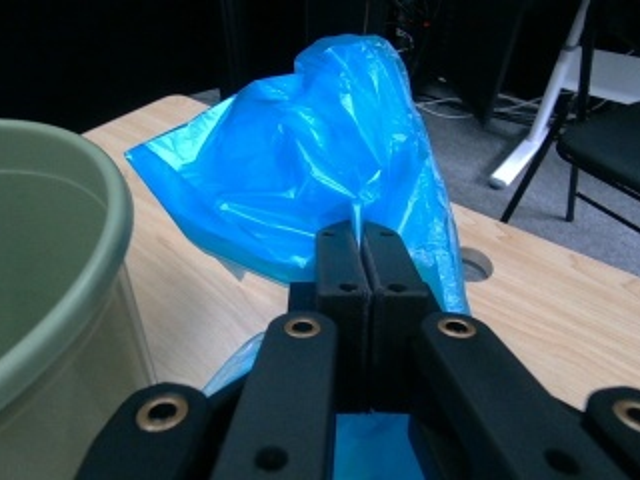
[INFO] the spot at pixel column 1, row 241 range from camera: 10.4 inches
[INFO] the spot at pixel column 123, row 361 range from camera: 8.1 inches
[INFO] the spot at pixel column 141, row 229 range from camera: 18.7 inches
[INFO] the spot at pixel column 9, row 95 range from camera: 43.5 inches
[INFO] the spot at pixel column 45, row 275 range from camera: 11.1 inches
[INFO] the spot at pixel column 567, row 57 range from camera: 59.8 inches
